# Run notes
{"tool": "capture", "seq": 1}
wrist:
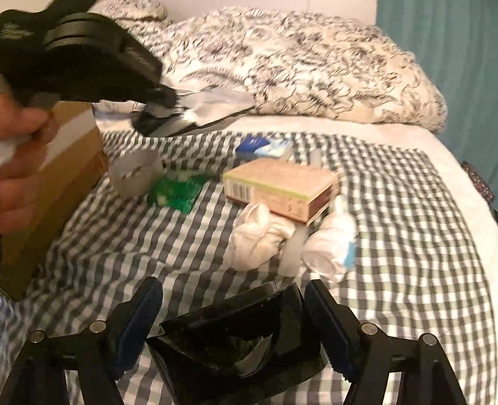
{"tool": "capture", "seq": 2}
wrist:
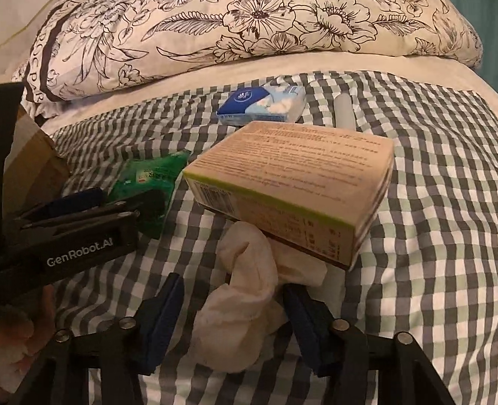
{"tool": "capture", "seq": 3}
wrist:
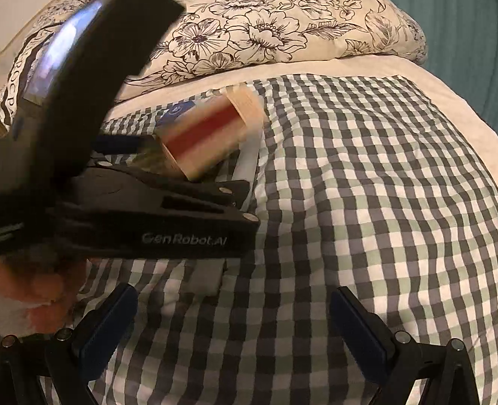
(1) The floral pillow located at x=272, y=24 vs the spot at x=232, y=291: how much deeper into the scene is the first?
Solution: around 0.178 m
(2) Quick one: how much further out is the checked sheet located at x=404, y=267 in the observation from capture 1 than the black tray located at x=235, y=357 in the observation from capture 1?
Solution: around 0.115 m
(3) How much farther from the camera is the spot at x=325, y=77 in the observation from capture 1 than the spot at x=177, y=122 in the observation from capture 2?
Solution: 0.177 m
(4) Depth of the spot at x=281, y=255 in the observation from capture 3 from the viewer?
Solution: around 0.142 m
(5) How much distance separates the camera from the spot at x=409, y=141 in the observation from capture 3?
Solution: around 0.175 m
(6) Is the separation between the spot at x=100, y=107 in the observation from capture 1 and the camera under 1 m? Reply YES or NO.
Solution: YES
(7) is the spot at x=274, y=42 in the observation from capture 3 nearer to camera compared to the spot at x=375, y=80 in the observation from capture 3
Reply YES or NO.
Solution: NO
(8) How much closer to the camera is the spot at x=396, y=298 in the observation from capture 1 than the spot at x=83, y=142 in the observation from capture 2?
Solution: 0.101 m
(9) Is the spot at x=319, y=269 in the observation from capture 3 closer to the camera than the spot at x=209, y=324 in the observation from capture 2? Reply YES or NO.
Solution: NO
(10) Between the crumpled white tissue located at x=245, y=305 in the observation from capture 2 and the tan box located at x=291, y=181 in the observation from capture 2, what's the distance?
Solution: around 0.055 m
